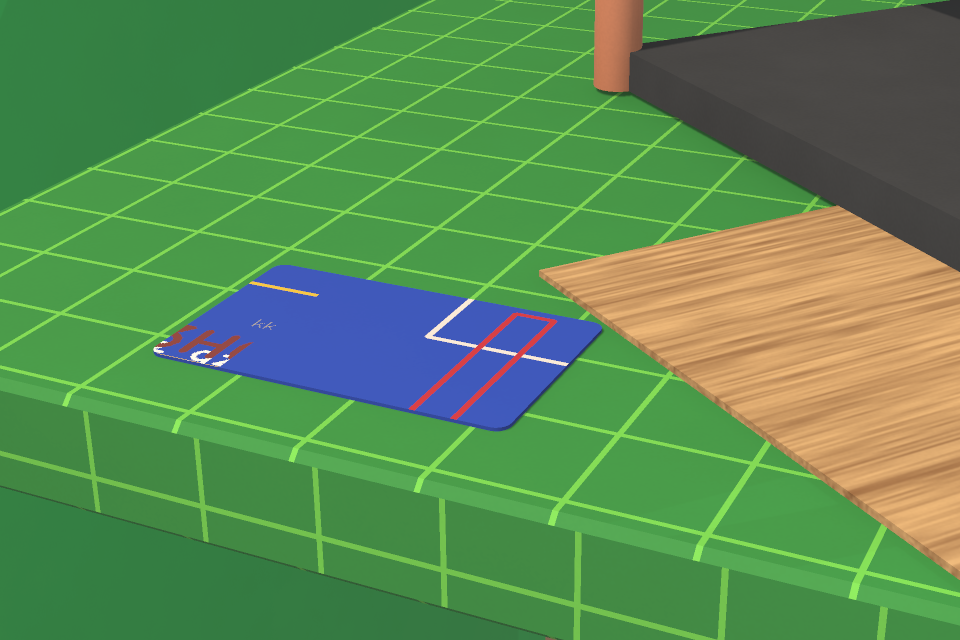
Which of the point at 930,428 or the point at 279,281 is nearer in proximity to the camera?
the point at 930,428

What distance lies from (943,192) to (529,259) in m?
0.10

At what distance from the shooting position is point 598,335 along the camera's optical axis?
1.206 ft

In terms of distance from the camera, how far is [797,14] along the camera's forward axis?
2.024 ft

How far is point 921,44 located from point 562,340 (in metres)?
0.22

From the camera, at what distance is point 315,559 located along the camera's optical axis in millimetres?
330

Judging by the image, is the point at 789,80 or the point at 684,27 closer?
the point at 789,80

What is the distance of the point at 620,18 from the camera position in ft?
1.70

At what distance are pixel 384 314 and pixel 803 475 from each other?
0.11m

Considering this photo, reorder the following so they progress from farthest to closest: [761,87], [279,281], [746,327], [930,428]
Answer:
[761,87]
[279,281]
[746,327]
[930,428]

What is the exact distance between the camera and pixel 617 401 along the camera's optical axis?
339 millimetres

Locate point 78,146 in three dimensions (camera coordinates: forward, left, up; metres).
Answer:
(0.668, 0.162, 0.070)

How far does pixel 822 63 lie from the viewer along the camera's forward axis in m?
0.51

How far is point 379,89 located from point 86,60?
0.18 metres

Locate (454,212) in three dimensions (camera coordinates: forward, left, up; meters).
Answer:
(0.437, 0.007, 0.028)

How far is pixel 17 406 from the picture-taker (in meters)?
0.35

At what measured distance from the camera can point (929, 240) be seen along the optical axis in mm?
402

